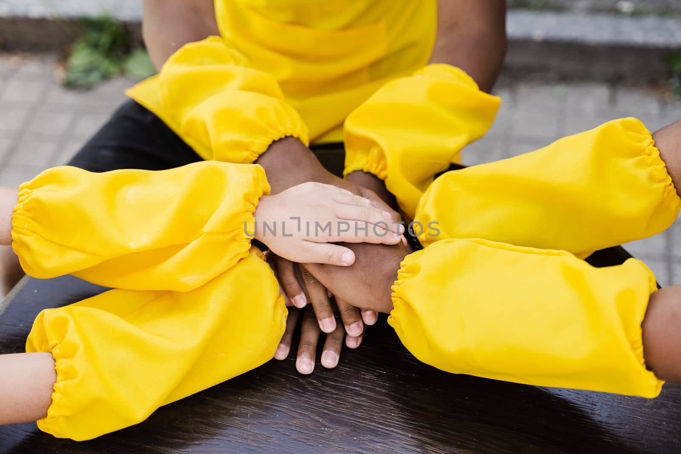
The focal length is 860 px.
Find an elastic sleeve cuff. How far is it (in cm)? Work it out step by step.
Position in the image: (519, 317)
Opposite edges: (394, 292), (642, 338)
Size in pixels = sqrt((642 - 394)^2 + (338 - 292)^2) = 252 px
Physical size: about 22.0 cm
Distance = focal length * physical size / size in pixels = 860 * 22.0 / 252 = 75.1 cm
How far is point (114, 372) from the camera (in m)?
0.767
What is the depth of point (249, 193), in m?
0.839
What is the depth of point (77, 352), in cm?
76.4
